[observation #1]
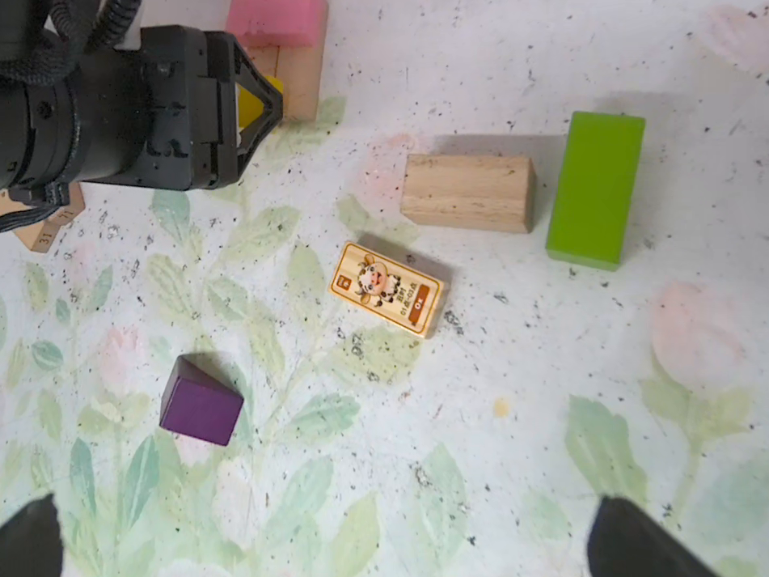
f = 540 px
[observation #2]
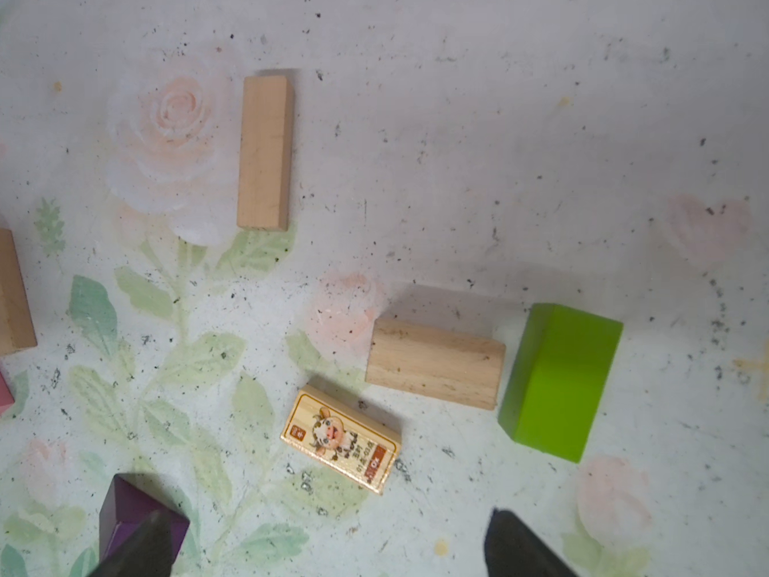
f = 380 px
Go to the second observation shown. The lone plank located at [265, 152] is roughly 0.028m across.
